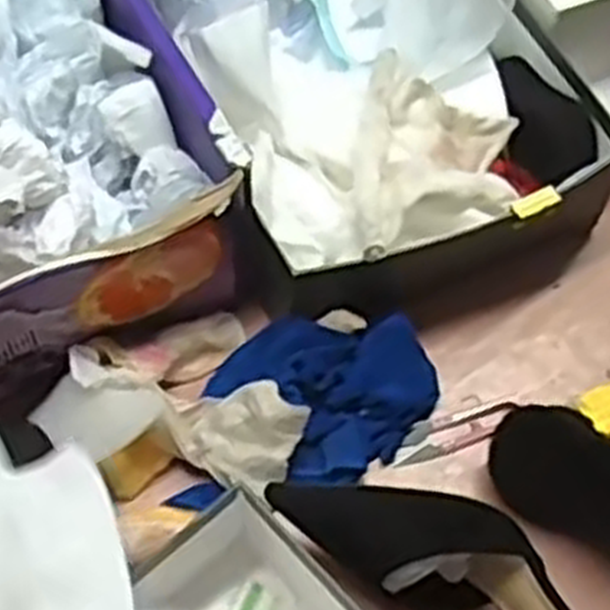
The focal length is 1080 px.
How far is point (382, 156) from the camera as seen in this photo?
2.376 feet

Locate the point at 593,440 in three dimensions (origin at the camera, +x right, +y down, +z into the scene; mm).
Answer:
(177, 83, 671)

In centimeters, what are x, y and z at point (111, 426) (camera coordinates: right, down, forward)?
(-11.5, 7.2, 64.0)

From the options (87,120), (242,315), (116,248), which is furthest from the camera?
(242,315)

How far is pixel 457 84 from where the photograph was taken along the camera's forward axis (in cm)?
82.7

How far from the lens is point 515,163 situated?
0.787 m

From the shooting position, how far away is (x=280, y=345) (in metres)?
0.686

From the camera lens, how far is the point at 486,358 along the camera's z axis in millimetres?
752

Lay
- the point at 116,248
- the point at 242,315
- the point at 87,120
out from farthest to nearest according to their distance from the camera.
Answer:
the point at 242,315 → the point at 87,120 → the point at 116,248

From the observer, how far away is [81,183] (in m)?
0.676

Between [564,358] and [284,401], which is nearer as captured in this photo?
[284,401]

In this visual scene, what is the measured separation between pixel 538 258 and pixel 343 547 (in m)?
0.265

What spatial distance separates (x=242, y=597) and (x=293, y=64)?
391mm

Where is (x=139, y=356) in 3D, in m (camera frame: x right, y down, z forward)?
(-0.107, 0.033, 0.694)

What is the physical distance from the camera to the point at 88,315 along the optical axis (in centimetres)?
66.8

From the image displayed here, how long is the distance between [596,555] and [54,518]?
38.3cm

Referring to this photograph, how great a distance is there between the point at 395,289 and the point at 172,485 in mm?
196

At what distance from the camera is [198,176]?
68.3cm

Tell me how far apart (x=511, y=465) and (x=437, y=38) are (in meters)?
0.316

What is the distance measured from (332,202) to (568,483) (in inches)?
9.23

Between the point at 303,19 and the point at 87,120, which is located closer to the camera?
the point at 87,120

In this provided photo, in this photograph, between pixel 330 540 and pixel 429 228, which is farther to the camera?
pixel 429 228

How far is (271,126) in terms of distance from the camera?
0.710 meters
